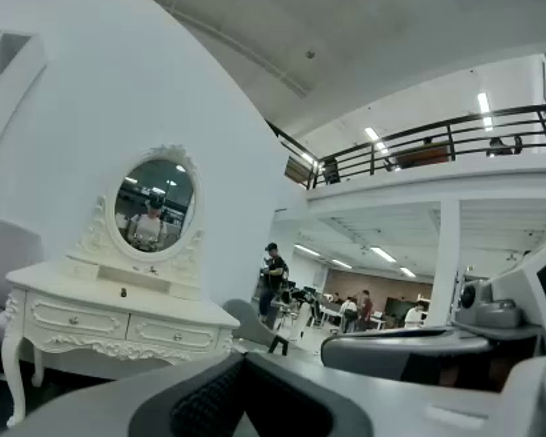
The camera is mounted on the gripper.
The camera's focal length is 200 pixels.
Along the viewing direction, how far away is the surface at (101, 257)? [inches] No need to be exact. 32 inches
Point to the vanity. (123, 307)
